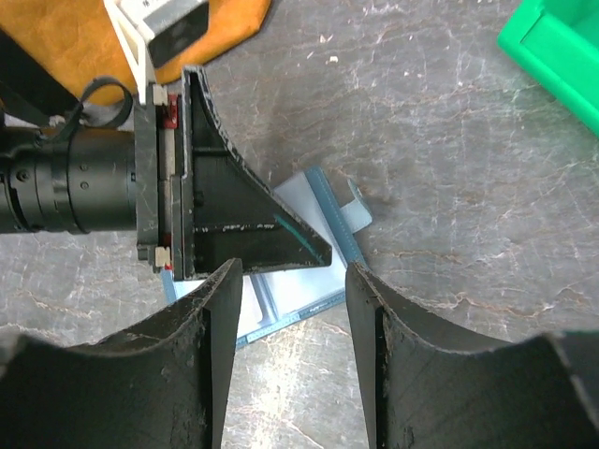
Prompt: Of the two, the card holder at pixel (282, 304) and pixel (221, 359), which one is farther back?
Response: The farther one is the card holder at pixel (282, 304).

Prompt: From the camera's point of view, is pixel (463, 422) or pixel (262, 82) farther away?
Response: Farther: pixel (262, 82)

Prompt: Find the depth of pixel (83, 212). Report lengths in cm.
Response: Somewhere near 18.5 centimeters.

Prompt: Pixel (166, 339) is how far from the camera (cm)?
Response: I'd say 7.5 centimeters.

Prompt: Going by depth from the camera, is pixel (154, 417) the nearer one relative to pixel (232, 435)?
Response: yes

